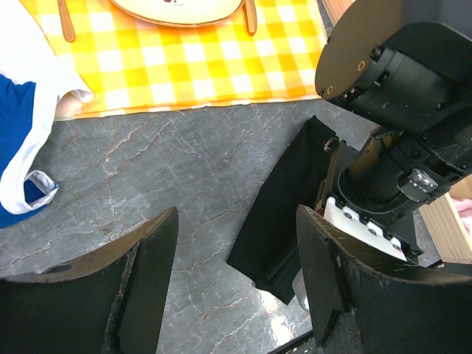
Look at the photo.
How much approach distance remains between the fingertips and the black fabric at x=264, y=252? 6.6 cm
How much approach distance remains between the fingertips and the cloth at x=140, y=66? 23.8 cm
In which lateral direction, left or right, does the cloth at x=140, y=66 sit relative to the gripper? left
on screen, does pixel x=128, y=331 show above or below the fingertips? below
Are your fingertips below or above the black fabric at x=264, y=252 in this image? above
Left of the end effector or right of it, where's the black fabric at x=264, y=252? right
